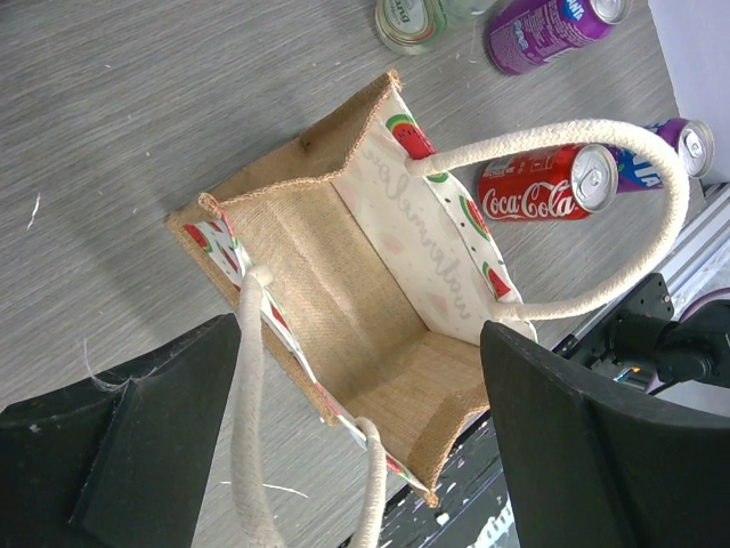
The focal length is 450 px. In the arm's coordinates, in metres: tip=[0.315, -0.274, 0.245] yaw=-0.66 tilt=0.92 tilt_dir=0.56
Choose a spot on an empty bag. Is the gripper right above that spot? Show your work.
Empty bag: at (343, 285)
Where the gripper would land: (244, 286)
Error right in the image ≈ 0.085 m
Error up in the image ≈ 0.000 m
Image right, in the arm's axes = (cos(yaw), sin(yaw)) = (cos(-0.66), sin(-0.66)) = (0.790, -0.613)
Image up, in the arm's axes = (-sin(yaw), cos(yaw)) = (0.613, 0.790)
Move = error right × image right + error up × image up = 0.085 × (0.790, -0.613) + 0.000 × (0.613, 0.790) = (0.067, -0.052) m
New position = tip + move = (0.315, -0.274) + (0.067, -0.052) = (0.382, -0.326) m
Length of the move = √(0.067² + (-0.052)²) = 0.085 m
Lined up (within 0.02 m)? 0.085 ≥ 0.02, so no
